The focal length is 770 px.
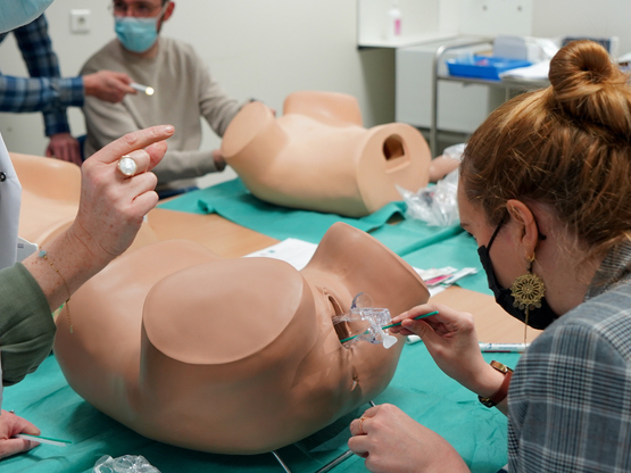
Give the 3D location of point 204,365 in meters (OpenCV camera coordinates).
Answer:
(-0.15, 0.18, 1.06)

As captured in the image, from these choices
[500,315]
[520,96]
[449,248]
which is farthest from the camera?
[449,248]

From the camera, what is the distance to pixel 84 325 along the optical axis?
1.27 meters

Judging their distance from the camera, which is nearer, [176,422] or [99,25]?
[176,422]

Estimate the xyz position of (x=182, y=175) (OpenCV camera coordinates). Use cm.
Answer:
(-50, -23, 284)

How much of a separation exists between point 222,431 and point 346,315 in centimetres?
27

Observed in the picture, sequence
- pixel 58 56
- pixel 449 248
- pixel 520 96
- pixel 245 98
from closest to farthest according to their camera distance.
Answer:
pixel 520 96 → pixel 449 248 → pixel 58 56 → pixel 245 98

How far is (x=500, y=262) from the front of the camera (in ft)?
3.57

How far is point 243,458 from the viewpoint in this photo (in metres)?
1.23

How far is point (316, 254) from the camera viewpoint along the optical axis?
1.46 m

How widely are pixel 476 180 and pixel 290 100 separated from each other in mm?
1714

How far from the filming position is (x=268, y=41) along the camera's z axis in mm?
4496

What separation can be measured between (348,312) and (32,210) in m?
1.02

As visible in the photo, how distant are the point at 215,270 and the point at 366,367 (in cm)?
30

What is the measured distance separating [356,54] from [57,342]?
3.99 m

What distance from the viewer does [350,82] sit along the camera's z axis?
499 cm

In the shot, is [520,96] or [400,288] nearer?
[520,96]

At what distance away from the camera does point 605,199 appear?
3.04 ft

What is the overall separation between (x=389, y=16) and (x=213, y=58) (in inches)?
52.5

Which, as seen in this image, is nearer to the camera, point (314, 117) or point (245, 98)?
point (314, 117)

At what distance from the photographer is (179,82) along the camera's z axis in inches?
127

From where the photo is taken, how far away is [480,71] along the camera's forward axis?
3592mm

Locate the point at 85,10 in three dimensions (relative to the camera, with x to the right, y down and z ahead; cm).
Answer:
(-111, -109, 363)
